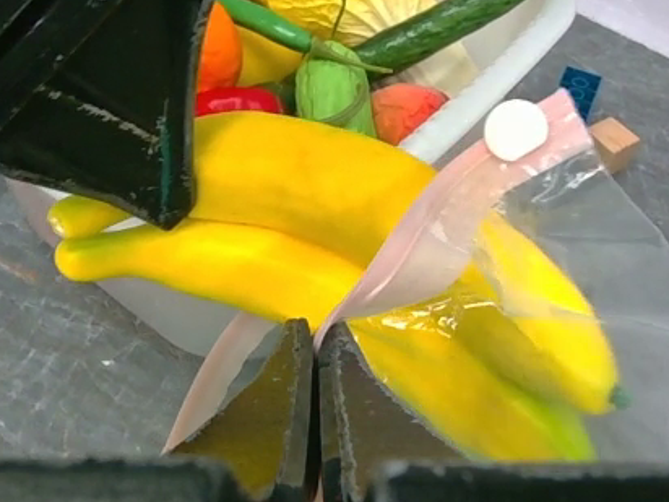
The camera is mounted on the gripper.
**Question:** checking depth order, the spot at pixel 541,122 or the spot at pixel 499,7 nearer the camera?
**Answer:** spot at pixel 541,122

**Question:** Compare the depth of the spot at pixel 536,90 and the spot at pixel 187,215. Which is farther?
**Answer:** spot at pixel 536,90

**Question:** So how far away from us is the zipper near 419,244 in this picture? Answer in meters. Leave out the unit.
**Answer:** 0.160

